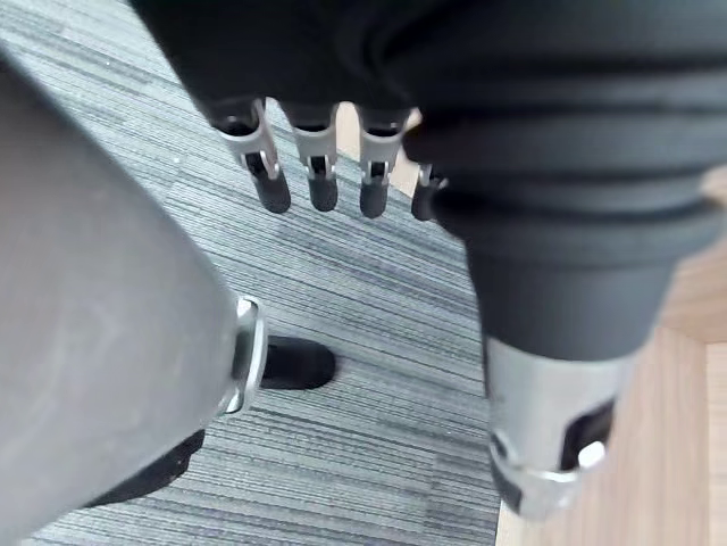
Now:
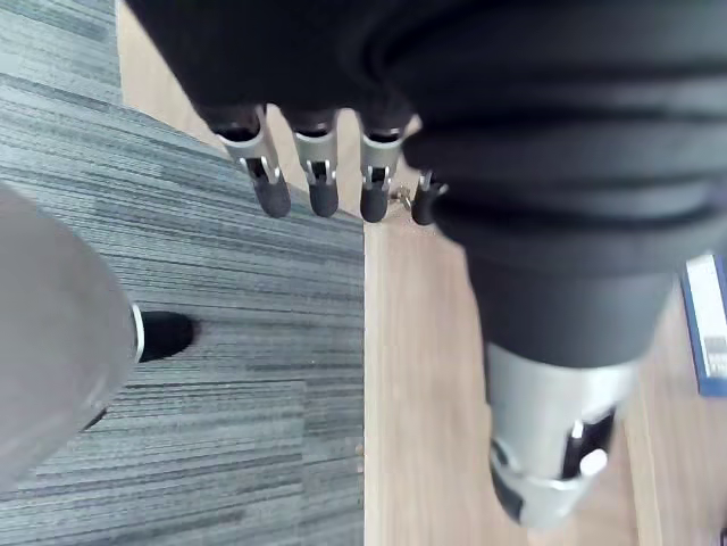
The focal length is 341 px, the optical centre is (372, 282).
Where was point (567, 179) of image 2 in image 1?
on the gripper
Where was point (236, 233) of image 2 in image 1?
[393, 273]
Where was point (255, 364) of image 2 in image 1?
[386, 419]
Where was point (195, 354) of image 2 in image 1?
[332, 392]
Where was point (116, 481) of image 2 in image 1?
[228, 514]
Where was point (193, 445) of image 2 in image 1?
[309, 496]
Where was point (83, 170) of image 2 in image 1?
hidden
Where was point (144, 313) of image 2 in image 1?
[297, 338]
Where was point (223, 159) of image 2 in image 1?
[392, 199]
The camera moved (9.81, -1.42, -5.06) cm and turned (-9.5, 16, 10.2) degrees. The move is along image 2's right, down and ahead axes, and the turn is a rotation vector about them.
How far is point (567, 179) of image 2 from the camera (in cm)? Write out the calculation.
Match in image 1: it moves with the camera, so can't triangulate
Estimated depth ≈ 4.0 cm
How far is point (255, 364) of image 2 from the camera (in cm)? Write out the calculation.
Match in image 1: (386, 419)
Lens distortion: small
Corrected for the turn = (386, 419) rotated by (9.5, -16, -10.2) degrees = (310, 363)
Parallax in x = 310 − 255 = 55 px
Pixels from centre = 310 − 372 = -62 px
Depth = (focal length × move right − pixels from centre × move ahead) ÷ parallax = (341 × 9.81 − (-62) × (-5.06)) ÷ 55 = (3345.21 − 313.72) ÷ 55 = 3031.49 ÷ 55 = 55.1 cm
